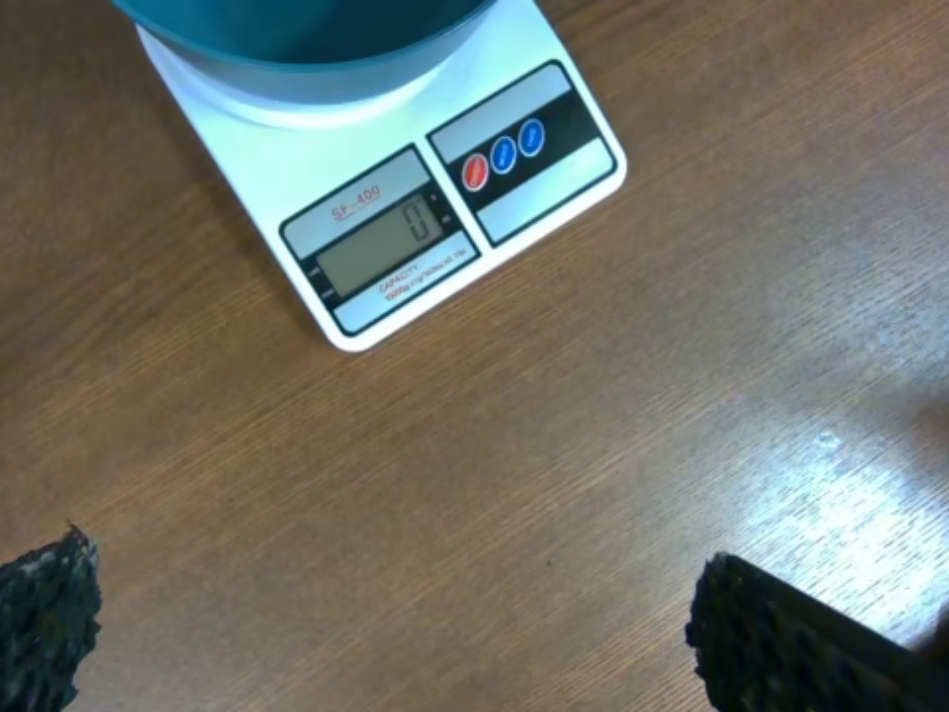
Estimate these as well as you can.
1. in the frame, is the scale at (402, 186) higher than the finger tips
Yes
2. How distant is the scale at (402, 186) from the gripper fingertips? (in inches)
About 8.0 inches
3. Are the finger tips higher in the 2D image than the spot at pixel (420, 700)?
Yes
